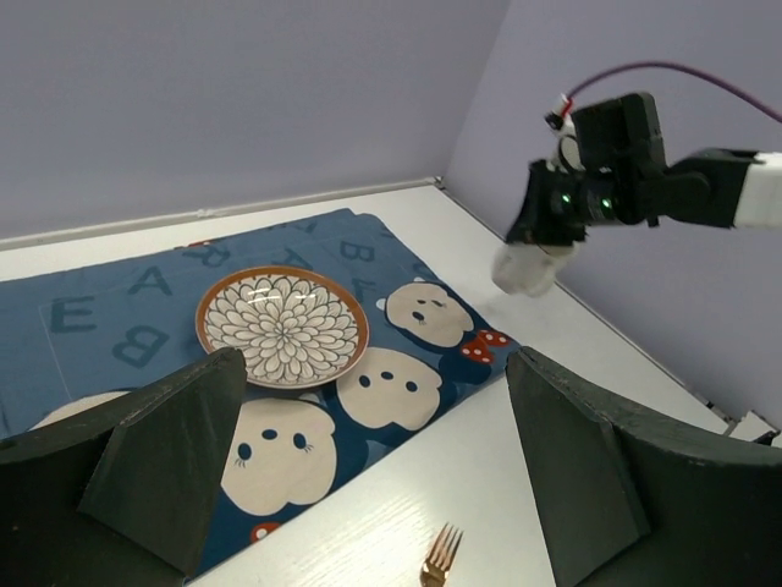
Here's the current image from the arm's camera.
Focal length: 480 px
Operator: The fork at x=438, y=561 — how far ahead of the fingertips along the approach axis?
Robot: Around 1cm
Operator: left or right of the gripper, the fork at x=438, y=561?
Robot: Right
